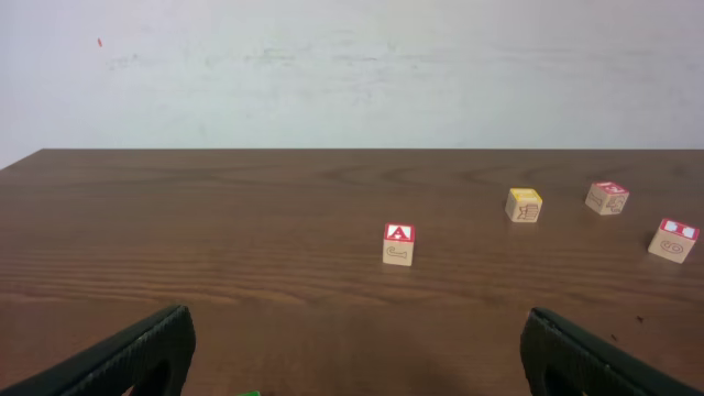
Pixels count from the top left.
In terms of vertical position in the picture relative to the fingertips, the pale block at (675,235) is further up.
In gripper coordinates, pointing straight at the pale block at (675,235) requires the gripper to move down.
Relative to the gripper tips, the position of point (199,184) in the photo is higher.
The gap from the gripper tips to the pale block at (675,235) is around 41.3 cm.
